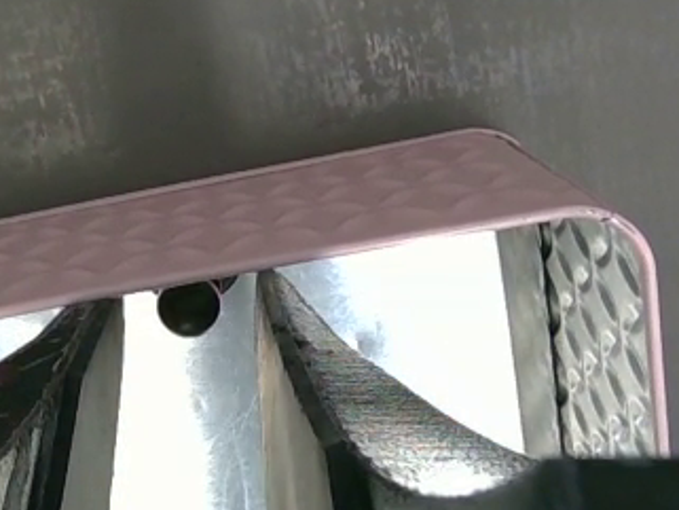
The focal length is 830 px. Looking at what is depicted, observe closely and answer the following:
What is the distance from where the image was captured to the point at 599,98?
175mm

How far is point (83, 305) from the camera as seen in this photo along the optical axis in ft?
0.398

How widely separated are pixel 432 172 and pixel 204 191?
4.3cm

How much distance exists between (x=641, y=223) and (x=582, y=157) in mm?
20

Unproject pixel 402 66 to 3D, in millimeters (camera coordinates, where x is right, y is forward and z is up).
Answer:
(12, 166, 38)

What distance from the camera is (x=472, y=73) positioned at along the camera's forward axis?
0.555 feet

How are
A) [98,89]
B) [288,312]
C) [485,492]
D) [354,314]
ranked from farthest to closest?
1. [354,314]
2. [98,89]
3. [288,312]
4. [485,492]

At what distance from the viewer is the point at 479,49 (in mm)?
168

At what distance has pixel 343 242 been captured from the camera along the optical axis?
12.8 centimetres

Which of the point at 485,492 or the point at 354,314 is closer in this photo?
the point at 485,492

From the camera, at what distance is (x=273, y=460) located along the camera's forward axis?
11.9 centimetres

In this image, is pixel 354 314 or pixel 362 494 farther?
pixel 354 314

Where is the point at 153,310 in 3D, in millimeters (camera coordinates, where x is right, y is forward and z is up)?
(-39, 173, -12)

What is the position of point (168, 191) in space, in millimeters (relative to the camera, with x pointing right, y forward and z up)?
(-34, 162, 13)

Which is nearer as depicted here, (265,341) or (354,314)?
(265,341)

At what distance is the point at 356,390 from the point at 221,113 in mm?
84

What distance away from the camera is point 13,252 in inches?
5.54

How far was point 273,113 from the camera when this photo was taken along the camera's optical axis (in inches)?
6.49

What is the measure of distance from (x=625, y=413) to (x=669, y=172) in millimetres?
56

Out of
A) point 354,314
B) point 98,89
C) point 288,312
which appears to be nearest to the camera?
point 288,312

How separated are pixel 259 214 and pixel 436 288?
52 millimetres

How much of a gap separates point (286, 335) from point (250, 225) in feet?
0.103

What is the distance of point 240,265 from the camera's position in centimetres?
12.5
